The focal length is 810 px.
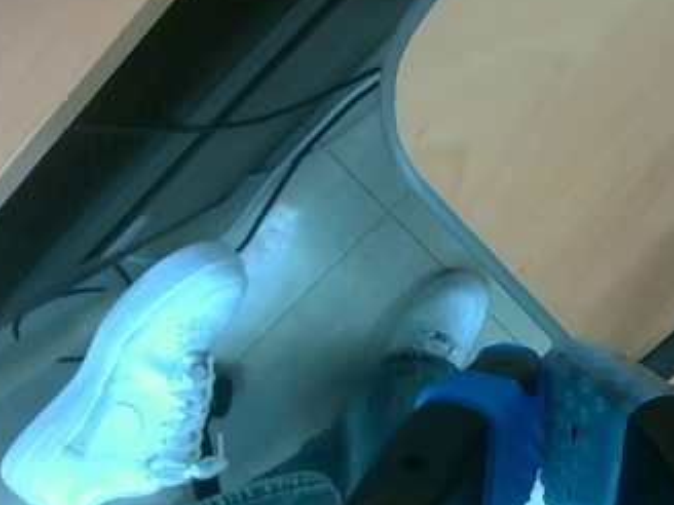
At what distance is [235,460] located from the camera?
1237mm

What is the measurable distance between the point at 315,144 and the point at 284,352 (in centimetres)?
29.7

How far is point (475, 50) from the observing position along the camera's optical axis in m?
0.340

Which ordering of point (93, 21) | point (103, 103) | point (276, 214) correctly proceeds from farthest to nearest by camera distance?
1. point (276, 214)
2. point (103, 103)
3. point (93, 21)

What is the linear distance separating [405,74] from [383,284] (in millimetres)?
779

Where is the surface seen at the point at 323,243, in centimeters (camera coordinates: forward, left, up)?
(112.2, 1.6, 1.1)

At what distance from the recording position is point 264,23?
0.536 m

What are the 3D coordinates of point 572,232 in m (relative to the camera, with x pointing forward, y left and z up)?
(0.349, -0.103, 0.009)

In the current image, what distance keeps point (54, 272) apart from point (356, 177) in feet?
1.712

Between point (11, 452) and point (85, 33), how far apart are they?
0.408 m

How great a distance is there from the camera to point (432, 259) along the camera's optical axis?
1.096 meters

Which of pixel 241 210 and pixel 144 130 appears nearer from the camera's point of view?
pixel 144 130

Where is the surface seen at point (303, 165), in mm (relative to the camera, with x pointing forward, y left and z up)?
(1103, 41, 112)

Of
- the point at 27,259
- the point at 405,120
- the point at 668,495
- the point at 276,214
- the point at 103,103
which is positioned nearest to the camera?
the point at 668,495

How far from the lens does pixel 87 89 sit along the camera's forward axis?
405mm

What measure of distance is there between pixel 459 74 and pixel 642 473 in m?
0.271

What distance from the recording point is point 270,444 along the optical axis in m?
1.214

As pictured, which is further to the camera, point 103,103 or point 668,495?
point 103,103

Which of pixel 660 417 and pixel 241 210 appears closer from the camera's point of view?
pixel 660 417

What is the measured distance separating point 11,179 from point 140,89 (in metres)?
0.131

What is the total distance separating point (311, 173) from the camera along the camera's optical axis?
110.5 cm

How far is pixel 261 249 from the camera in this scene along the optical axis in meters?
1.142

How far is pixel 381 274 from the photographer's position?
3.660 feet
